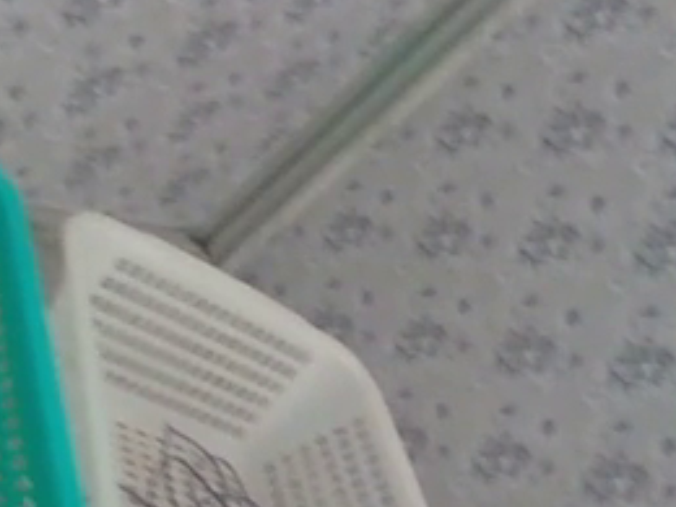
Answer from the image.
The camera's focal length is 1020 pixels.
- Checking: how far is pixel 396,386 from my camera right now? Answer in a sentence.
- The z-distance from the camera to pixel 396,386 is 34.0 inches.
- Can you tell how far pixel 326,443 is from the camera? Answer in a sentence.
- The depth of pixel 326,443 is 27.0 inches.
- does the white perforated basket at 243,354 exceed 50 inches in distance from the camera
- no
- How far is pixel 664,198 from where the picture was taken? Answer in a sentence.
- Seen from the camera, pixel 664,198 lies at a depth of 30.7 inches.
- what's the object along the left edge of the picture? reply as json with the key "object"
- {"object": "teal plastic item with small holes, only partly in view"}
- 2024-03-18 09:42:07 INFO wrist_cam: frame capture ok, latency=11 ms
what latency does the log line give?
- the log line gives a latency of 11 ms.
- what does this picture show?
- it's a slightly blurry view of a white perforated basket with some thin dark strands in it, next to something teal, with a grey flower-patterned surface and a greyish strip running diagonally behind.
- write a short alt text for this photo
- a white plastic basket with slotted sides sits beside a teal plastic edge, against a grey floral-patterned background.
